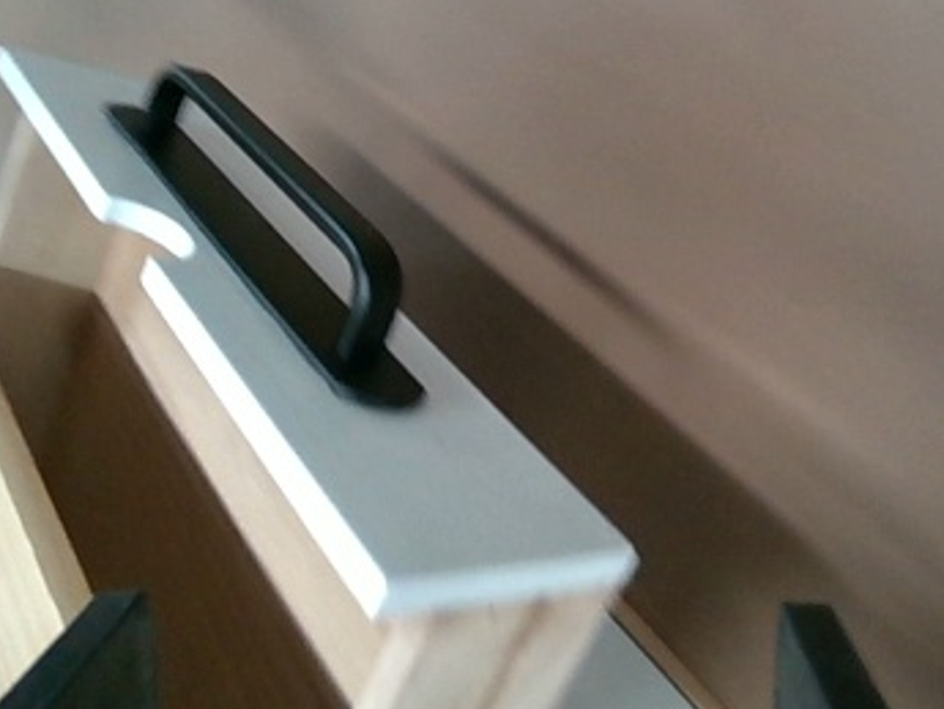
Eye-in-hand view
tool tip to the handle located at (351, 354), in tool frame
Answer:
Left by 1.5 inches / up by 0.6 inches / forward by 4.7 inches.
